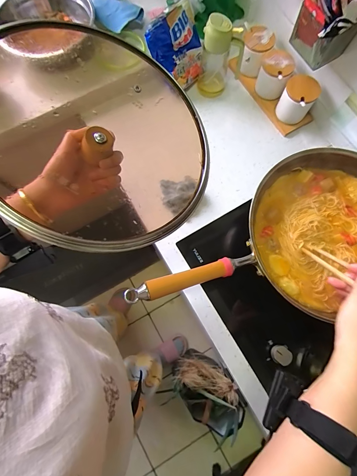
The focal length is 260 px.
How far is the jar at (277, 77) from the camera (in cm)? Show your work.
Endpoints: (285, 51), (259, 97)
Physical span ~ 14.1 cm
Span in the image = sqrt((285 - 259)**2 + (97 - 51)**2) = 53 px
Distance = focal length * physical span / span in the image = 260 * 14.1 / 53 = 69.2 cm
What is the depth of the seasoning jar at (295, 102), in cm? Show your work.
Endpoints: (311, 76), (281, 122)
Physical span ~ 14.2 cm
Span in the image = sqrt((311 - 281)**2 + (122 - 76)**2) = 55 px
Distance = focal length * physical span / span in the image = 260 * 14.2 / 55 = 67.1 cm
